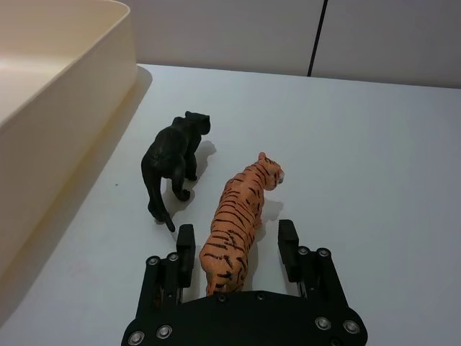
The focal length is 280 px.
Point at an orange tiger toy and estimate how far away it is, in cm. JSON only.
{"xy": [223, 255], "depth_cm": 14.7}
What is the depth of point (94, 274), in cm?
17.3
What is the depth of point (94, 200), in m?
0.213
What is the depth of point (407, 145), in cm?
27.9
